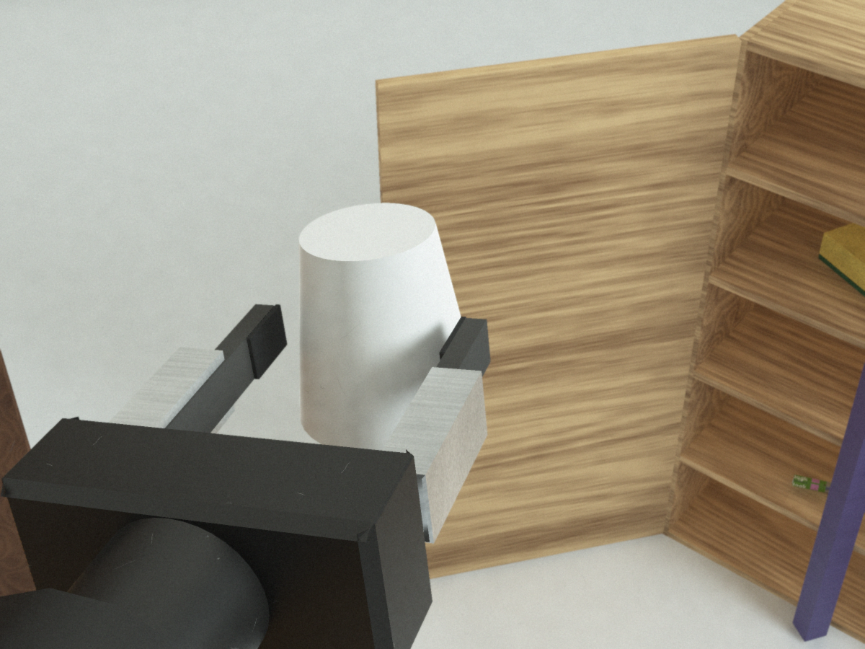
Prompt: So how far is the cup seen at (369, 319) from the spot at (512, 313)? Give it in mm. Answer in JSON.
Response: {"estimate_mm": 948}

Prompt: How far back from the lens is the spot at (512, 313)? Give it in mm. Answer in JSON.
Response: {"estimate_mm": 1436}

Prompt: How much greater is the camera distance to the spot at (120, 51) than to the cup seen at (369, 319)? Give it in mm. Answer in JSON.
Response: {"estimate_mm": 2324}

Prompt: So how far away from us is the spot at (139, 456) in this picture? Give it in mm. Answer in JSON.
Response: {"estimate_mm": 403}

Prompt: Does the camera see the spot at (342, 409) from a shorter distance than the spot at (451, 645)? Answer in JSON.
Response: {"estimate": true}

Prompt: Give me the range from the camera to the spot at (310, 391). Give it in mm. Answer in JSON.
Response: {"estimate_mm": 523}

